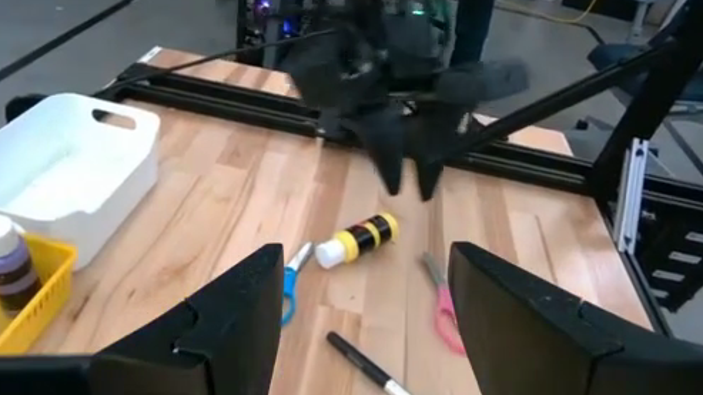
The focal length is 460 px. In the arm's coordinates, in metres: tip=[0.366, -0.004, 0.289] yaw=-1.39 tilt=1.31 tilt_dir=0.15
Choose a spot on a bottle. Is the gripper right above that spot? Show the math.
Bottle: at (362, 237)
Spot straight below the gripper: below the image
Gap right in the image ≈ 0.055 m
Gap up in the image ≈ 0.300 m
Image right, in the arm's axes = (cos(yaw), sin(yaw)) = (cos(-1.39), sin(-1.39)) = (0.180, -0.984)
Image up, in the arm's axes = (-sin(yaw), cos(yaw)) = (0.984, 0.180)
Move = gap right · image right + gap up · image up = 0.055 · (0.180, -0.984) + 0.300 · (0.984, 0.180) = (0.305, 0.000) m
Goal = tip + move = (0.366, -0.004) + (0.305, 0.000) = (0.671, -0.004) m
Length of the move = √(0.305² + 0.000²) = 0.305 m
Lined up (within 0.02 m)? 0.305 ≥ 0.02, so no
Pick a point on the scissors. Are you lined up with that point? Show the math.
Scissors: at (445, 332)
Spot straight below the gripper: below the image
Gap right in the image ≈ 0.139 m
Gap up in the image ≈ 0.211 m
Image right, in the arm's axes = (cos(yaw), sin(yaw)) = (cos(-1.39), sin(-1.39)) = (0.180, -0.984)
Image up, in the arm's axes = (-sin(yaw), cos(yaw)) = (0.984, 0.180)
Move = gap right · image right + gap up · image up = 0.139 · (0.180, -0.984) + 0.211 · (0.984, 0.180) = (0.233, -0.099) m
Goal = tip + move = (0.366, -0.004) + (0.233, -0.099) = (0.599, -0.103) m
Length of the move = √(0.233² + (-0.099)²) = 0.253 m
Lined up (within 0.02 m)? 0.253 ≥ 0.02, so no
